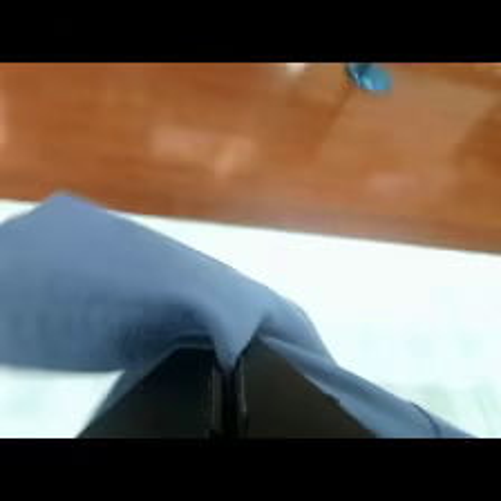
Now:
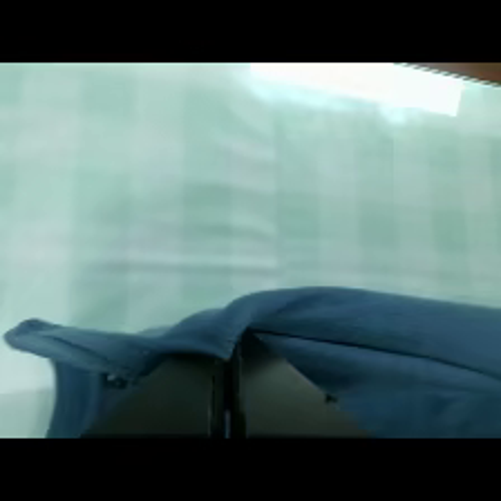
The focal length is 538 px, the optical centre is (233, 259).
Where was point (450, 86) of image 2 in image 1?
[348, 246]
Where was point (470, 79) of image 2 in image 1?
[362, 241]
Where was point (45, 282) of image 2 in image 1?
[77, 383]
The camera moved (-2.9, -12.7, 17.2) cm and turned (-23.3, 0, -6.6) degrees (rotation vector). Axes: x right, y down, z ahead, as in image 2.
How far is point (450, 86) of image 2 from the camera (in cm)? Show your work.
Same point in image 1: (348, 246)
Lens distortion: small
Corrected for the turn = (348, 246) rotated by (23.3, 0, 6.6) degrees = (373, 28)
Shift in x = 373 − 450 = -77 px
Pixels from centre = 373 − 233 = 140 px
Depth = (focal length × move right − pixels from centre × move ahead) / shift = (538 × (-2.9) − 140 × 17.2) / (-77) = (-1560.2 − 2408) / (-77) = -3968.2 / (-77) = 51.5 cm
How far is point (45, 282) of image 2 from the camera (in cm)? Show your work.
Same point in image 1: (77, 383)
Lens distortion: small
Corrected for the turn = (77, 383) rotated by (23.3, 0, 6.6) degrees = (77, 143)
Shift in y = 143 − 282 = -139 px
Pixels from centre = 143 − 259 = -116 px
Depth = (focal length × move down − pixels from centre × move ahead) / shift = (538 × (-12.7) − (-116) × 17.2) / (-139) = (-6832.6 − (-1995.2)) / (-139) = -4837.4 / (-139) = 34.8 cm
